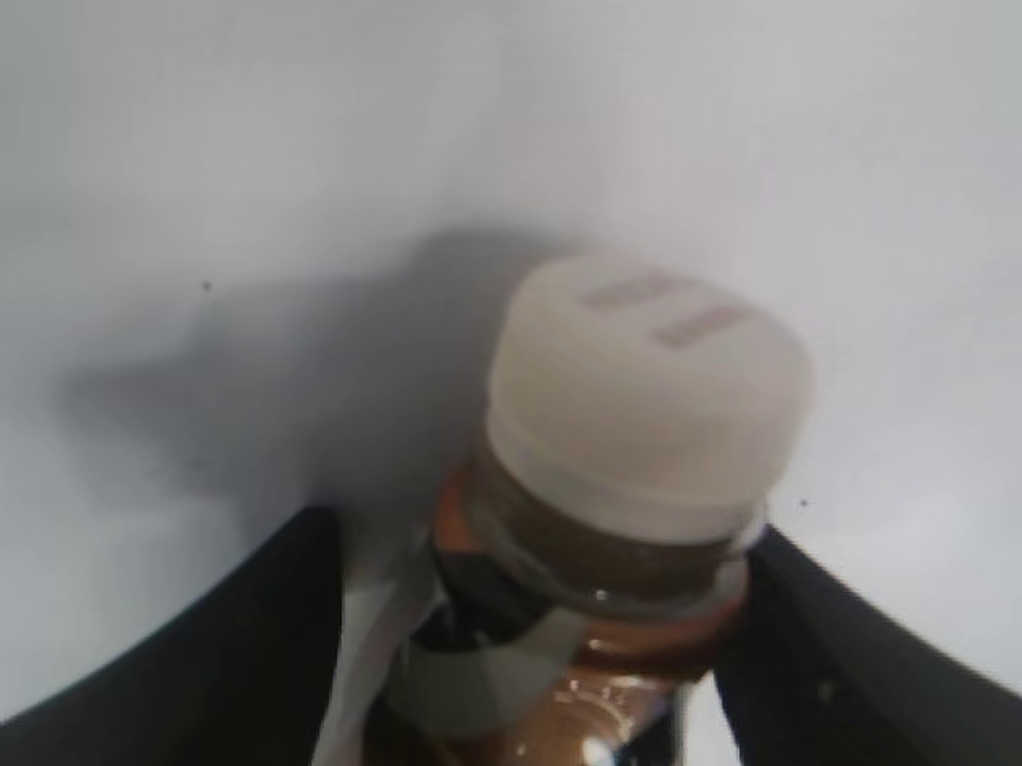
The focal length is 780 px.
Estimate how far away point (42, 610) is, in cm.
12.2
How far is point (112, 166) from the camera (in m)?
0.088
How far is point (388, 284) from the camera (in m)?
0.100
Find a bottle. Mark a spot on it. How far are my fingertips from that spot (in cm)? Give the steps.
Where the fingertips would meet: at (526, 563), depth: about 12.0 cm
Bottle: at (594, 530), depth: about 7.6 cm
Forward = object depth - fingertip depth = 7.6 - 12.0 = -4.4 cm
Right of the fingertips: about 0.6 cm
Down from the fingertips: about -1.5 cm
Straight-line distance = sqrt(forward^2 + right^2 + down^2) = sqrt((-4.4)^2 + 0.6^2 + (-1.5)^2) = 4.7 cm
